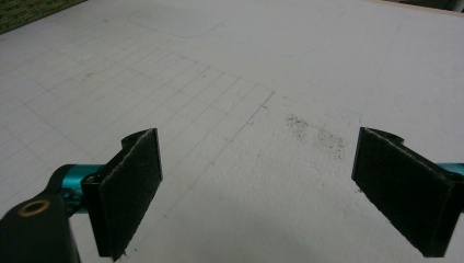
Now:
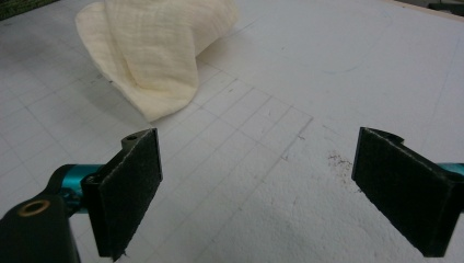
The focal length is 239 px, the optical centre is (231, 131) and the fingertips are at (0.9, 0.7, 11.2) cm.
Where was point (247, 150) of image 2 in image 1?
[219, 120]
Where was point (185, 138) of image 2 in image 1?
[166, 116]
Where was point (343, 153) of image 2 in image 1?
[299, 116]
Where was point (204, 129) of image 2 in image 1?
[181, 108]
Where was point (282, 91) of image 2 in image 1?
[249, 73]
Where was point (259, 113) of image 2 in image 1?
[229, 91]
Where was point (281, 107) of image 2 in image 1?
[248, 86]
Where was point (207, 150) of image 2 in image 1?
[184, 123]
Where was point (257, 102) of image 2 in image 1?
[227, 83]
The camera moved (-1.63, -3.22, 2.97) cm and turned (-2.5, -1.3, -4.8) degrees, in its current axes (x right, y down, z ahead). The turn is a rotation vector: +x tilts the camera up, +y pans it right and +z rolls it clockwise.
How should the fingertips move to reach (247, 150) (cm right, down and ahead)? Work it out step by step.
In image 1: (219, 120)
Lens distortion: small
Corrected for the turn = (219, 120) rotated by (2.5, 1.3, 4.8) degrees = (226, 109)
Shift in y = 109 - 150 = -41 px
Pixels from centre = 109 - 131 = -22 px
Depth = (focal length · move down - pixels from centre · move ahead) / shift = (239 · (-3.22) - (-22) · 2.97) / (-41) = (-769.58 - (-65.34)) / (-41) = -704.24 / (-41) = 17.2 cm
Right of the camera = (x - centre x) · depth / focal length = (247 - 231) · 17.2 / 239 = 1.2 cm
Down from the camera = (y - centre y) · depth / focal length = (150 - 131) · 17.2 / 239 = 1.4 cm
From the fingertips = (right, down, depth) - fingertips = (1.2, 1.4, 17.2) - (0.9, 0.7, 11.2) = (0.3, 0.7, 6.0) cm
Between the fingers? no
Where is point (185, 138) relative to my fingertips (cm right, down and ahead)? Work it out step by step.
In image 1: (166, 116)
Lens distortion: small
Corrected for the turn = (166, 116) rotated by (2.5, 1.3, 4.8) degrees = (173, 100)
Shift in y = 100 - 138 = -38 px
Pixels from centre = 100 - 131 = -31 px
Depth = (focal length · move down - pixels from centre · move ahead) / shift = (239 · (-3.22) - (-31) · 2.97) / (-38) = (-769.58 - (-92.07)) / (-38) = -677.51 / (-38) = 17.8 cm
Right of the camera = (x - centre x) · depth / focal length = (185 - 231) · 17.8 / 239 = -3.4 cm
Down from the camera = (y - centre y) · depth / focal length = (138 - 131) · 17.8 / 239 = 0.5 cm
From the fingertips = (right, down, depth) - fingertips = (-3.4, 0.5, 17.8) - (0.9, 0.7, 11.2) = (-4.3, -0.2, 6.6) cm
Between the fingers? no
